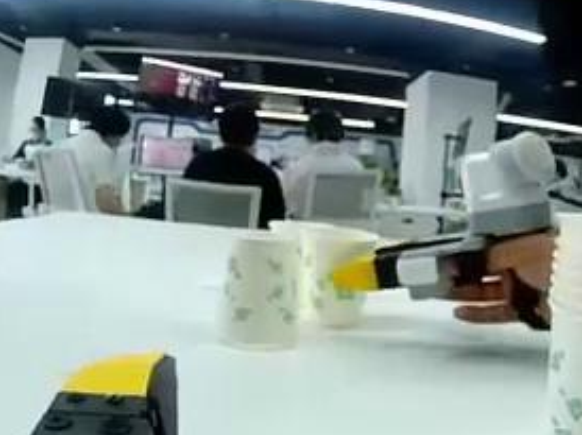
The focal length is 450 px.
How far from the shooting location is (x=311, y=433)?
214mm

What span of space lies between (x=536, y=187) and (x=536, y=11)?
3946mm

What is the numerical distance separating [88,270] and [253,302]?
0.290 m

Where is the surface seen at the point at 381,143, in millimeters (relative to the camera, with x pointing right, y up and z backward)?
(1170, 968, -5747)

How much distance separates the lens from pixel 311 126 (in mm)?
2604

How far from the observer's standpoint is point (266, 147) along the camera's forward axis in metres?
5.834

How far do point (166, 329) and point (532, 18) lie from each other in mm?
4239

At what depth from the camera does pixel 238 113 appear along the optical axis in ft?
7.574

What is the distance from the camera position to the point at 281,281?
337 mm

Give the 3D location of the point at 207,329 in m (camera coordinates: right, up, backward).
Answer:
(-0.073, -0.095, -0.370)

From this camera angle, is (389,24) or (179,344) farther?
(389,24)

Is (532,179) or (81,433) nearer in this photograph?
(81,433)

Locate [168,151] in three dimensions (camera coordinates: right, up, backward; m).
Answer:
(-0.867, 0.433, -3.060)

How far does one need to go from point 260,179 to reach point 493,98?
4131mm

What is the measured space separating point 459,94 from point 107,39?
5.025 metres

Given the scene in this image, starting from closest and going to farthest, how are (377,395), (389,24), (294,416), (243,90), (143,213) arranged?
1. (294,416)
2. (377,395)
3. (143,213)
4. (389,24)
5. (243,90)

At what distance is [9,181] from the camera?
3547mm

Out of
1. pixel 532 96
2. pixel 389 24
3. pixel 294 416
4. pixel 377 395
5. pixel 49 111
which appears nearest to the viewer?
pixel 294 416

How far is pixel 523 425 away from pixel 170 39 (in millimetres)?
6213

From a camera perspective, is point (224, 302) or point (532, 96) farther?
point (532, 96)

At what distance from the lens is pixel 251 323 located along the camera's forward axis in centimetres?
33.2

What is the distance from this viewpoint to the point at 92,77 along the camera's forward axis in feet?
20.927

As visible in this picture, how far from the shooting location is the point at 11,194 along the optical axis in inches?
143.13
